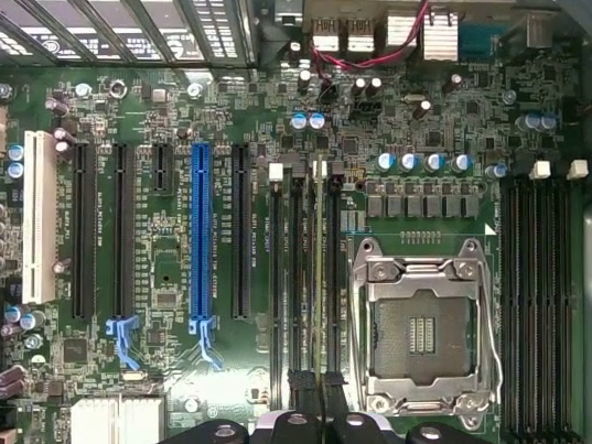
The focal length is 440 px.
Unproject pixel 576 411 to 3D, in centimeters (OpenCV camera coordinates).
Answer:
(15.1, 10.3, 23.2)

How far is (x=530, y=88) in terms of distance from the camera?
9.35 inches

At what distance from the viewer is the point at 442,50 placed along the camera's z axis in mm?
206

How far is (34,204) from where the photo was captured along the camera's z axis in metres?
0.21

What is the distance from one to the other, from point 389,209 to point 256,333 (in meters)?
0.10

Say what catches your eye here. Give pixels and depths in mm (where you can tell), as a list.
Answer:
- CPU socket [420, 334]: 229 mm
- ram [320, 284]

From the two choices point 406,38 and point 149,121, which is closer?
point 406,38

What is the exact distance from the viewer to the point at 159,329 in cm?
22.7

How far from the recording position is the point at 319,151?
9.10 inches

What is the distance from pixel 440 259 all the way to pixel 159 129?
0.538 ft

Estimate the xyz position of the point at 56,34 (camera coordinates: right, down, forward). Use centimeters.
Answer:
(-10.9, -8.5, 19.5)

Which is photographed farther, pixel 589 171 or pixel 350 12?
pixel 589 171

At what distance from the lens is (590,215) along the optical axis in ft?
0.76

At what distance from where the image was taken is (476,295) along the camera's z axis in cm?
22.7

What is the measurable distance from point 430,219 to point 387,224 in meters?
0.02

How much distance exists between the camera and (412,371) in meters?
0.23

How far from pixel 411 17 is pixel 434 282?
0.434 ft
